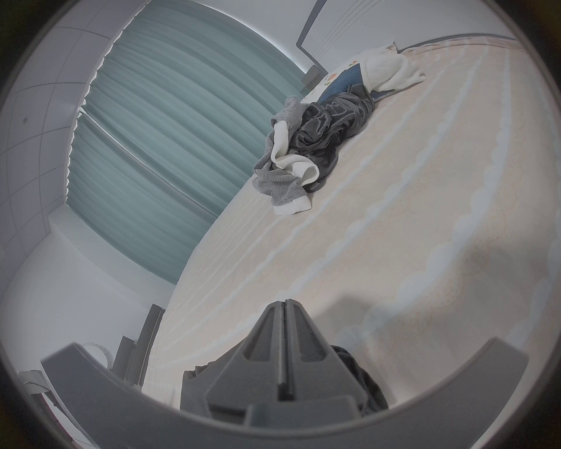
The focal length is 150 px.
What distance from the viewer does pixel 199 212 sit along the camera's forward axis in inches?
63.49

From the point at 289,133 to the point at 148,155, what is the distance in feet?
5.825

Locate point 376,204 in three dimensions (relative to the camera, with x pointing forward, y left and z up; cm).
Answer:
(13.8, -9.8, 2.1)

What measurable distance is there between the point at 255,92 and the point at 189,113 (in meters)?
0.643

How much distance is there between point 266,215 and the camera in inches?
13.98

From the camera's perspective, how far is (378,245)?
115 mm

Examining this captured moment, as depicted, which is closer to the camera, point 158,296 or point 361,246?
point 361,246

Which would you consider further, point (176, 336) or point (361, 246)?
point (176, 336)

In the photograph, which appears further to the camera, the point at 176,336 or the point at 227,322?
the point at 176,336

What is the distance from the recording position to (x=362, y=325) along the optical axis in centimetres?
8.8

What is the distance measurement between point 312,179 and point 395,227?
15.4 centimetres

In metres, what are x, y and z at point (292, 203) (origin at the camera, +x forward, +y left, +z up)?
(0.252, -0.021, 0.037)

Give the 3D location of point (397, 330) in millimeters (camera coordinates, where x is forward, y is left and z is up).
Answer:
(68, -74, -67)

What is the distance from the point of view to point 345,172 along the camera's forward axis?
0.211 meters

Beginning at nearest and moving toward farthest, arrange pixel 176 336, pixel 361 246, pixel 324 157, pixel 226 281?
pixel 361 246
pixel 324 157
pixel 226 281
pixel 176 336

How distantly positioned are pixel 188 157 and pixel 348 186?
1615 millimetres

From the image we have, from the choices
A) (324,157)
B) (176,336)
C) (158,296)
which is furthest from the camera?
(158,296)

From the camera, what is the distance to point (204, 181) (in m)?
1.450

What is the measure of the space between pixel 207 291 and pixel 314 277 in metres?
0.353

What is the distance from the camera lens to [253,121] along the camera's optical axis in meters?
1.227

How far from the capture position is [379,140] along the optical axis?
18.7 centimetres

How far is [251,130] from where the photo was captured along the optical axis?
49.93 inches

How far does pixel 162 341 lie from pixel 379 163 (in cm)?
102.8
